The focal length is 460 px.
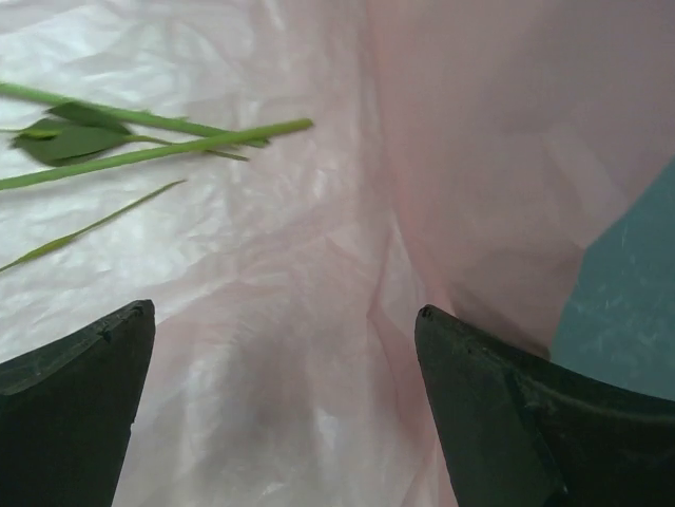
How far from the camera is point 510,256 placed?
278 mm

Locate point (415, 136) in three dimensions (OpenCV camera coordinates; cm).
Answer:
(4.4, -6.7, 26.8)

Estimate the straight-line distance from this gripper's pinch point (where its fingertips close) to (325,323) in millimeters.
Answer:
110

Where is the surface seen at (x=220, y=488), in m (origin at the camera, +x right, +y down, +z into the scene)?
(-0.064, 0.128, 0.241)

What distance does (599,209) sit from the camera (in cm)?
30.4

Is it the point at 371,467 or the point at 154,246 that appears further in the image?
the point at 371,467

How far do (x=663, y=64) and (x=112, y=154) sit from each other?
338mm

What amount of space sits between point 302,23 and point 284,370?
7.36 inches

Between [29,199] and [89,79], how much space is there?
0.211 ft

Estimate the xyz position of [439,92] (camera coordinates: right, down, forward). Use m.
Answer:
(0.057, -0.092, 0.267)

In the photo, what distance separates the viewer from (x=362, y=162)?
0.26 metres

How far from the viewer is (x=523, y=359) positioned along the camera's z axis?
0.10 m

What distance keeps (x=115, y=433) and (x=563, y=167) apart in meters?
0.28

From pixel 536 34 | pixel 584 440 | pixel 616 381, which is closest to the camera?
pixel 584 440

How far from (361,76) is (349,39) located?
0.81 inches

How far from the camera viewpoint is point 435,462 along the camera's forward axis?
0.937 ft

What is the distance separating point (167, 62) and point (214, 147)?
0.05m

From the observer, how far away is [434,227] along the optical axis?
27.5 cm

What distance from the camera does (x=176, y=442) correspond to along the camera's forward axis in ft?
0.76

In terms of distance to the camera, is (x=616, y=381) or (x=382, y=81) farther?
(x=616, y=381)

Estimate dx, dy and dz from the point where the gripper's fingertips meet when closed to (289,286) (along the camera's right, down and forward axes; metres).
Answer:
(-0.008, -0.001, 0.098)

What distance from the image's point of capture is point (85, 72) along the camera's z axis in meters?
0.21

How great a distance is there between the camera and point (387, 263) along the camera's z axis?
0.877 feet

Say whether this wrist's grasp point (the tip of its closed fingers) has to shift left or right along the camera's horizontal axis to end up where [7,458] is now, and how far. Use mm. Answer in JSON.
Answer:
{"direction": "left", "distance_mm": 35}

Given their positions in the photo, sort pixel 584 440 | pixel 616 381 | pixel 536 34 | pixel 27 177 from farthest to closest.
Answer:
pixel 616 381, pixel 536 34, pixel 27 177, pixel 584 440

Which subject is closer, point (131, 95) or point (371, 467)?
point (131, 95)

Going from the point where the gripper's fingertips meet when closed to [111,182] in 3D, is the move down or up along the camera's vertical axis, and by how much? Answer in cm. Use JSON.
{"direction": "up", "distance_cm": 5.4}
